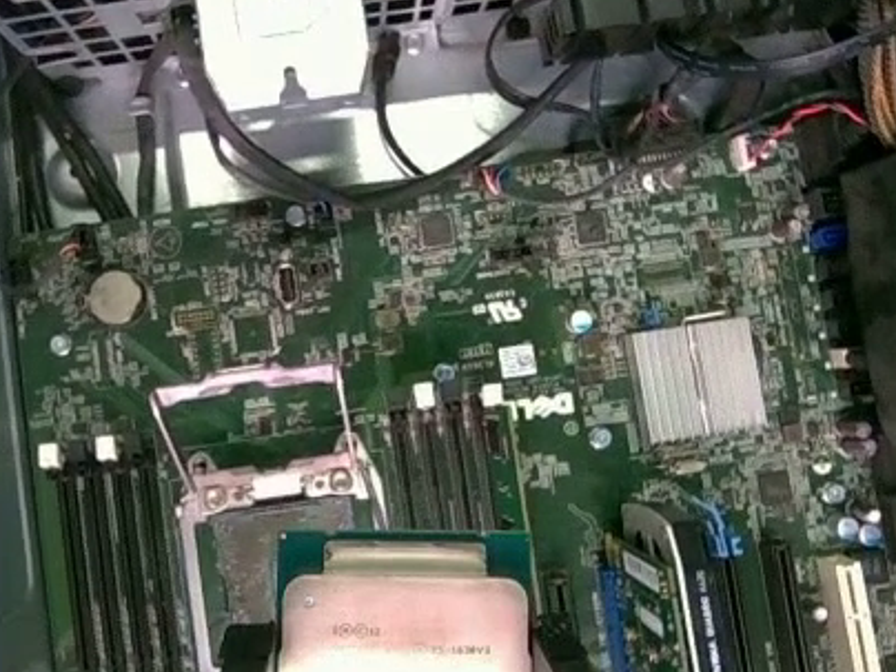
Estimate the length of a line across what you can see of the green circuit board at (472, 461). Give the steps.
Physical size ≈ 29.5 cm
Edge pixels: (38, 479), (840, 446)
Size in the image = √((840 − 38)² + (479 − 446)²) = 803 px
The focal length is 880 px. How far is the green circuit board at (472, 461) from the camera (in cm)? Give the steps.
Distance from the camera = focal length × physical size / size in the image = 880 × 29.5 / 803 = 32.3 cm
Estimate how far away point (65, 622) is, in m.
0.321
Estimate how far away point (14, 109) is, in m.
0.353
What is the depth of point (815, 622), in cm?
31.5
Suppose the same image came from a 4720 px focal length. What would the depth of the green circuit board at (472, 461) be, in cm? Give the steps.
Distance from the camera = focal length × physical size / size in the image = 4720 × 29.5 / 803 = 173.4 cm
